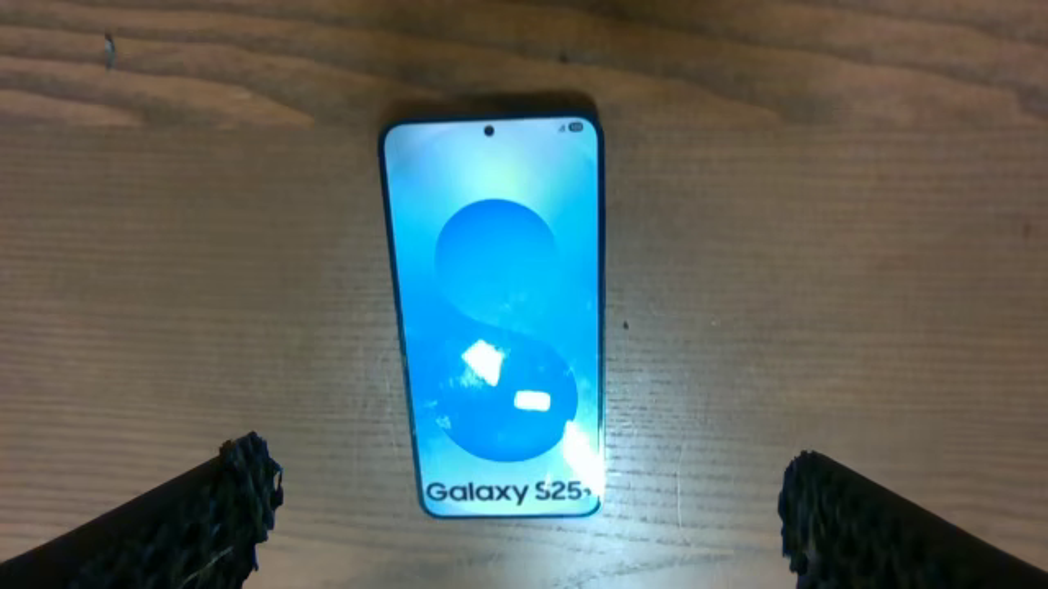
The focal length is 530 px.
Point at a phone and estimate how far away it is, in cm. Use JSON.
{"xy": [493, 180], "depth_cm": 17.9}
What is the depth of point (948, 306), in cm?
19.9
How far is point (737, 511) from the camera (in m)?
0.23
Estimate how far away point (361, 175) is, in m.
0.19
